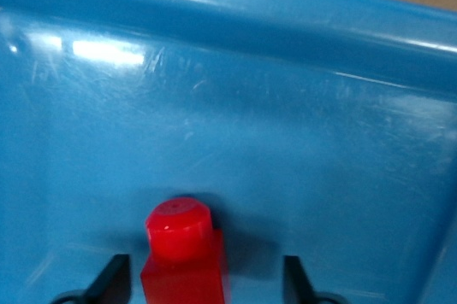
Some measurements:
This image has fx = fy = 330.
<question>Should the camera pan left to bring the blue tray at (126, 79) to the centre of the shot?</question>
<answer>yes</answer>
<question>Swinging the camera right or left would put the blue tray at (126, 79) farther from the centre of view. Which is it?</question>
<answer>right</answer>
